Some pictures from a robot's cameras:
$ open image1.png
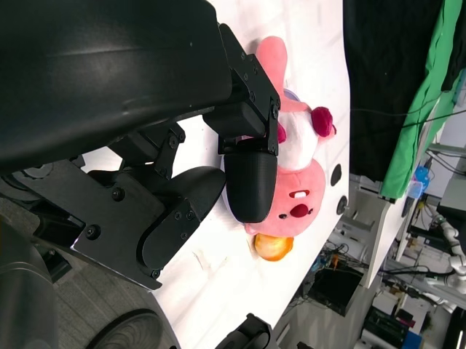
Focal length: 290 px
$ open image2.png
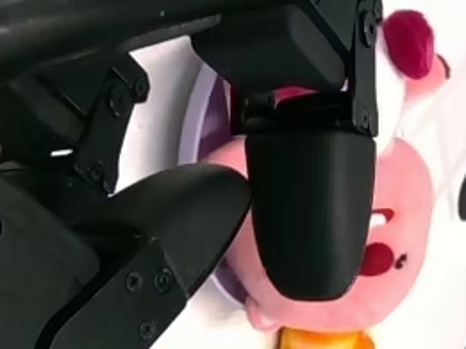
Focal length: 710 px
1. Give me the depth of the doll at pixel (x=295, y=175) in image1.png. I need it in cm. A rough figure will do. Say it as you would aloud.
Thirty-four centimetres.
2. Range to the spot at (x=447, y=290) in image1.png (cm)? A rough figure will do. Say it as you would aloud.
Two hundred eleven centimetres.
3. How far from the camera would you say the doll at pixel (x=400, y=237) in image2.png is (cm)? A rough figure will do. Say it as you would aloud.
Thirty-six centimetres.
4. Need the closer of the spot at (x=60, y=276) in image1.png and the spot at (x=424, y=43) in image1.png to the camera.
The spot at (x=424, y=43) in image1.png.
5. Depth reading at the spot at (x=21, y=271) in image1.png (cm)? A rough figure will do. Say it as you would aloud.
Thirty-eight centimetres.
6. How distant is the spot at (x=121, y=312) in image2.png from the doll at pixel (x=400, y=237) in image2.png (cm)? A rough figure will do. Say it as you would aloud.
Twenty-seven centimetres.
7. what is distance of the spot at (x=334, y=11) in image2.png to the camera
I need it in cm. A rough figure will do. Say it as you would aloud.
Thirteen centimetres.
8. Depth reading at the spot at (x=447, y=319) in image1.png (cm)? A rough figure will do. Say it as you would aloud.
Five hundred thirty-three centimetres.
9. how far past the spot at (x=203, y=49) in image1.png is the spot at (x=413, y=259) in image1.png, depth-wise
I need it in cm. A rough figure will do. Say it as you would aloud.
Four hundred ninety-seven centimetres.
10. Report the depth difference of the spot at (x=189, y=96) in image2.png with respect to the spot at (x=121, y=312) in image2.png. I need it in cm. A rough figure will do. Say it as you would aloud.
Twenty-six centimetres.
